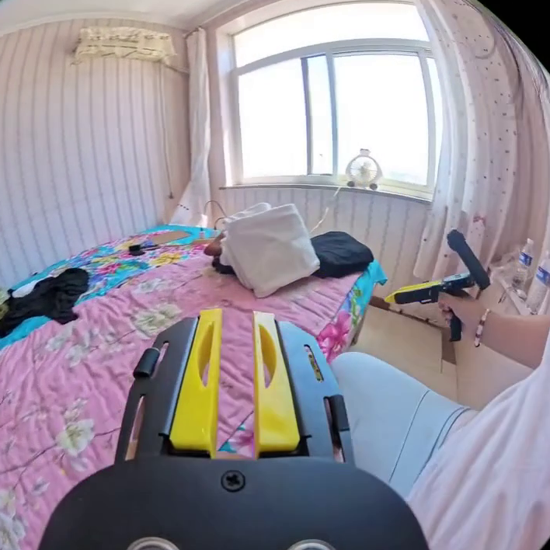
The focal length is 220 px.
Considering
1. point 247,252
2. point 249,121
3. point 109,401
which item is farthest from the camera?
point 249,121

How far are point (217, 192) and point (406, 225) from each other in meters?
2.110

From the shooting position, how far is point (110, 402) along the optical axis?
366mm

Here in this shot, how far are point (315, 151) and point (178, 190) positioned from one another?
166.4 cm

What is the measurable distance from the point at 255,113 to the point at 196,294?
7.702 ft

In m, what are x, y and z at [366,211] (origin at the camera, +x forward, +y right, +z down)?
(1.749, 0.768, -0.540)

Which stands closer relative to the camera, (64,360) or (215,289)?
(64,360)

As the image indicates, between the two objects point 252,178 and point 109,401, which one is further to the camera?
point 252,178

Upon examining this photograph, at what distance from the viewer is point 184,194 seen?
2407 mm

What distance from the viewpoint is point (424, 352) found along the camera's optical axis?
4.588 feet

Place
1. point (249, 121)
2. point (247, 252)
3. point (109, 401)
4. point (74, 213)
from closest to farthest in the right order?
point (109, 401), point (247, 252), point (74, 213), point (249, 121)

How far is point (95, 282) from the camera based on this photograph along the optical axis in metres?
1.006

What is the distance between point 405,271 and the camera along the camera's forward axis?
169.1cm

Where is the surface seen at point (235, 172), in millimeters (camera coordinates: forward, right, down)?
(2560, -447, -1279)

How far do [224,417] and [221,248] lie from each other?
81.1cm

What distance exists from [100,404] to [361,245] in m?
1.265

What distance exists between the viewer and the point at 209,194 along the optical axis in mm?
2551

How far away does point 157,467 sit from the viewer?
0.119 feet

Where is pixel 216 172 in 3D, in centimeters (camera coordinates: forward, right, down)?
(249.2, -67.4, -128.3)

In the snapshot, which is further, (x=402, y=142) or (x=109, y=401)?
(x=402, y=142)

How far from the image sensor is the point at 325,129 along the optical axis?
6.217ft

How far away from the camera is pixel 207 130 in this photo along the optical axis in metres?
2.194

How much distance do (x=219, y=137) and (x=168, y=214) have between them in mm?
1115
